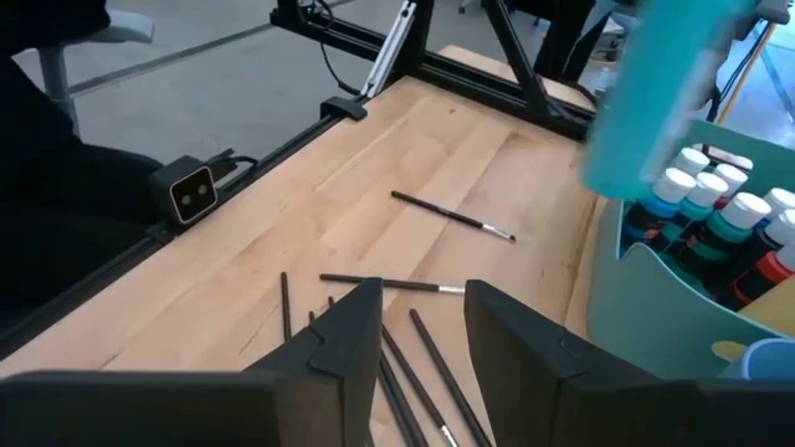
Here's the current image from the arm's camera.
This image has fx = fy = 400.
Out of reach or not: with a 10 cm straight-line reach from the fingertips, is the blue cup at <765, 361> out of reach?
yes

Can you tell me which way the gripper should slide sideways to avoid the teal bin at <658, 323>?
left

